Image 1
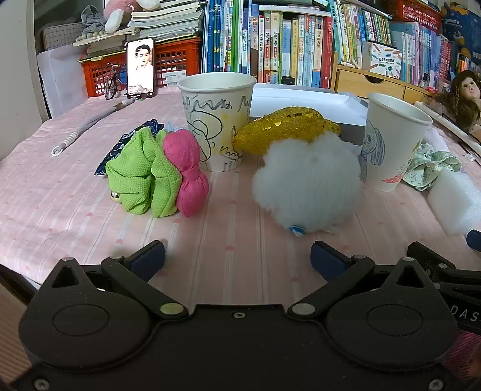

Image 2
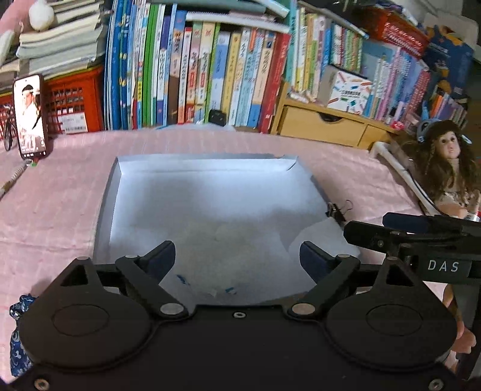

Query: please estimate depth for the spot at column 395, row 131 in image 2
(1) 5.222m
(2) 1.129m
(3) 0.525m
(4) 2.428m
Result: (3) 0.525m
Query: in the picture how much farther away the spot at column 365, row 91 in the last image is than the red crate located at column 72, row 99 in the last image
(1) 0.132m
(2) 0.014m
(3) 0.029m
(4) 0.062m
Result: (1) 0.132m
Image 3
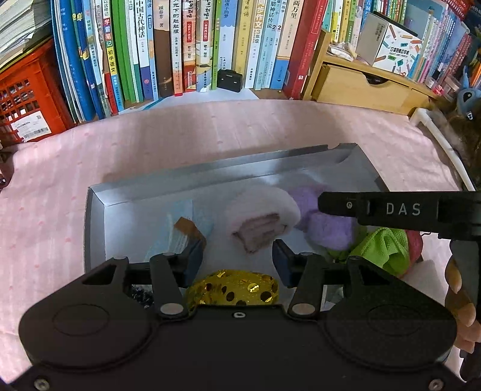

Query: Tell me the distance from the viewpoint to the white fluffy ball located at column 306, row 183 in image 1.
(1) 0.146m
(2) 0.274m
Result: (1) 0.146m
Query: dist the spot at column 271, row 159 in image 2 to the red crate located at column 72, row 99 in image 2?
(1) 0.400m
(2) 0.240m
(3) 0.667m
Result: (1) 0.400m
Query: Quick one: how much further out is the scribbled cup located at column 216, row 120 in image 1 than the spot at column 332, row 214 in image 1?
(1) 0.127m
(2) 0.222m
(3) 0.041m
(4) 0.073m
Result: (3) 0.041m
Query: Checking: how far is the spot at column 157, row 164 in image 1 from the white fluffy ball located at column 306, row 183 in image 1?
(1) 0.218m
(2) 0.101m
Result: (2) 0.101m
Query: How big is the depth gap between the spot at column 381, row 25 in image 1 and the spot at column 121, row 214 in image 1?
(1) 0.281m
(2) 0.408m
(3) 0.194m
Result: (1) 0.281m
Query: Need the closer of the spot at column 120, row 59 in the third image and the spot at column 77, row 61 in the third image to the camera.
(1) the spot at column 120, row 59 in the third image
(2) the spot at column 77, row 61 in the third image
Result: (2) the spot at column 77, row 61 in the third image
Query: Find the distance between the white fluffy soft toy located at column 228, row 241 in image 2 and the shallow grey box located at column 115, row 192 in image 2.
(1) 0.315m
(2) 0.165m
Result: (2) 0.165m
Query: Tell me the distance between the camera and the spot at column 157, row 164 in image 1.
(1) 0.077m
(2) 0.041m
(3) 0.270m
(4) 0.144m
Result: (4) 0.144m
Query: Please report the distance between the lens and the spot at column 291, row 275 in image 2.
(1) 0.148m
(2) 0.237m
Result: (2) 0.237m
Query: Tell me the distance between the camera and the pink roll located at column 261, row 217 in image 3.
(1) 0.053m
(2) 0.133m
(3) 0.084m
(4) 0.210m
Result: (4) 0.210m
